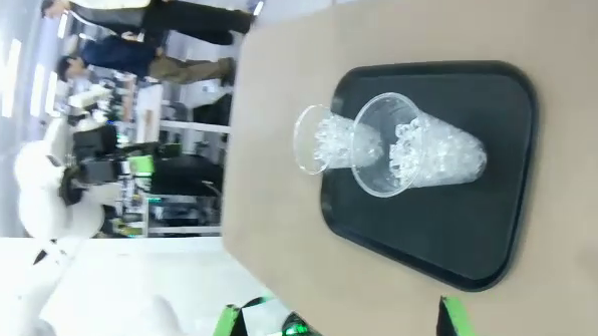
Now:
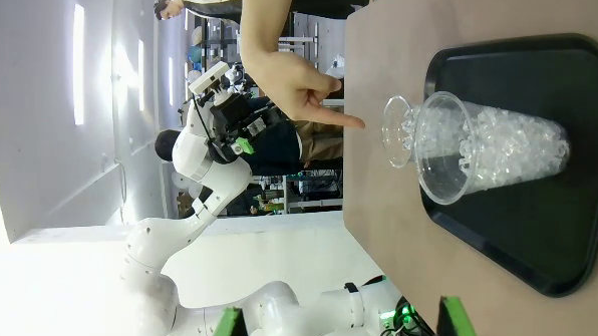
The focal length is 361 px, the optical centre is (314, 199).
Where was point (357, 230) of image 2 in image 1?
[238, 249]
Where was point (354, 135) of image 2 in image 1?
[239, 153]
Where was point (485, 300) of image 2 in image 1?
[393, 307]
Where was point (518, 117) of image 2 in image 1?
[447, 125]
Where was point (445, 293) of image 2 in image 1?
[347, 305]
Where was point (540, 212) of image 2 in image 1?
[453, 217]
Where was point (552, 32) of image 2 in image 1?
[474, 59]
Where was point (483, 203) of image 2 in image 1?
[390, 213]
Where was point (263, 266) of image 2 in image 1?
[126, 291]
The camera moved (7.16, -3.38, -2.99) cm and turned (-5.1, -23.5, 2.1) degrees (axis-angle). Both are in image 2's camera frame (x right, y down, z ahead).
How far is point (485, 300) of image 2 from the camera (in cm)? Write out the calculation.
Match in image 1: (393, 307)
Lens distortion: too large to triangulate
Estimated depth: about 44.4 cm
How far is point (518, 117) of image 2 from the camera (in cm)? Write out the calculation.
Match in image 1: (447, 125)
Lens distortion: too large to triangulate
Estimated depth: about 27.9 cm
